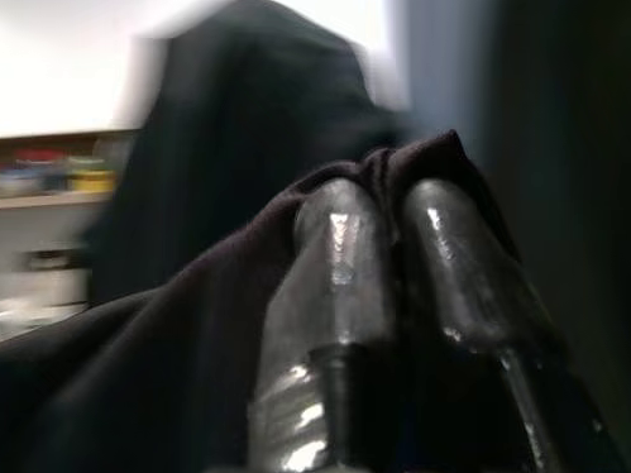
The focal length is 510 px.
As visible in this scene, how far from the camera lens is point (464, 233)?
67 mm

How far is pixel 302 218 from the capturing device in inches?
3.11

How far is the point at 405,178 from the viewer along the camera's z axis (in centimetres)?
8.5

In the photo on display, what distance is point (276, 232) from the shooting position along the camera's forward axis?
97 mm

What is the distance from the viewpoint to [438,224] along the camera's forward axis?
0.227ft

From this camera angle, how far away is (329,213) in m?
0.075

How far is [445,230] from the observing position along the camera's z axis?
0.223 feet

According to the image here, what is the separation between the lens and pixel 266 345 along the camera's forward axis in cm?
6.2

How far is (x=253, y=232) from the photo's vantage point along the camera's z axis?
3.98 inches
